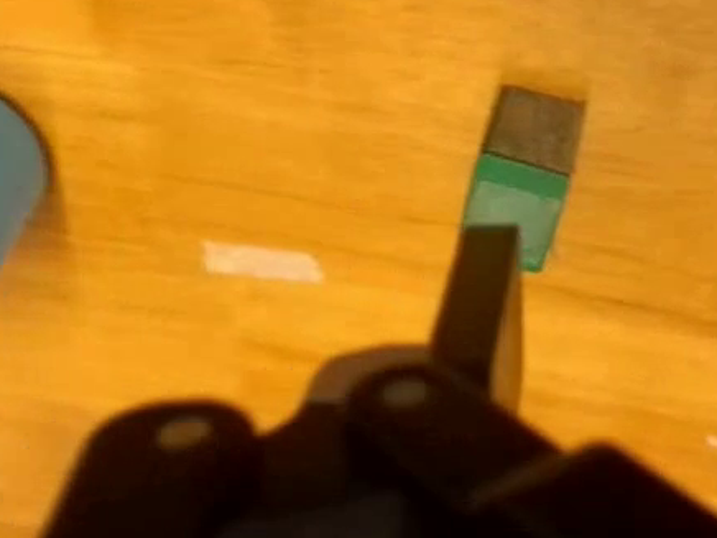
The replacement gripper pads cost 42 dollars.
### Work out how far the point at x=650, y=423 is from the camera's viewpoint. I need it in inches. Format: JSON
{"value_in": 17.3}

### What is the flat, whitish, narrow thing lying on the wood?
It looks like a short strip of tape or paper.

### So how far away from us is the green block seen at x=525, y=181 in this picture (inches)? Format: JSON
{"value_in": 13.9}

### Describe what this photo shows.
A dark gripper reaches in from the bottom over a wooden surface, with one finger close to a green block that has a darker brown part at its far end. A pale strip lies on the wood to the left, and part of a rounded blue object shows at the left edge.

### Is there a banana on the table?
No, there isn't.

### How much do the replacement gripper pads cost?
They cost 42 dollars.

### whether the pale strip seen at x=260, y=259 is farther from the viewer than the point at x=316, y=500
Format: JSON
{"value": true}

